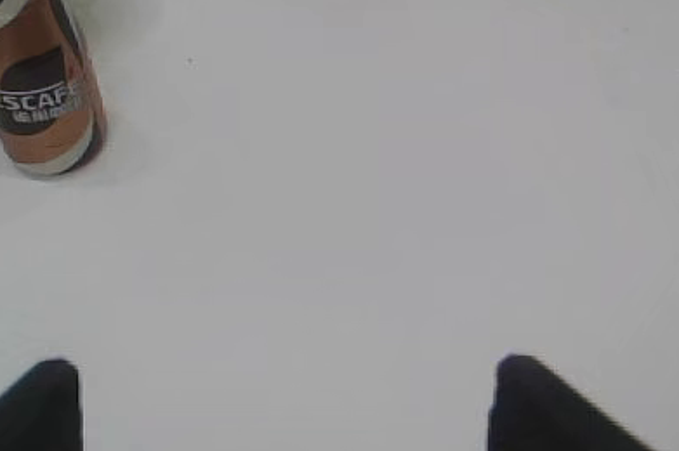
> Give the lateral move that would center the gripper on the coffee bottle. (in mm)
115 to the left
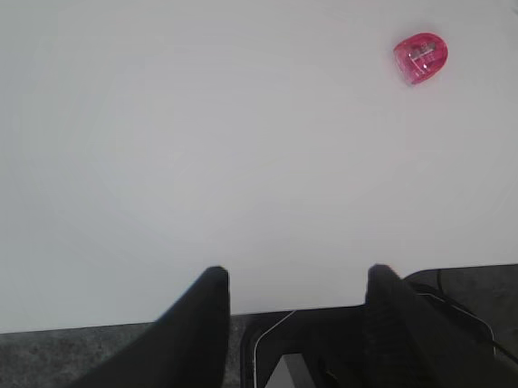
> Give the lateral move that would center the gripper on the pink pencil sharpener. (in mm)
104 to the right
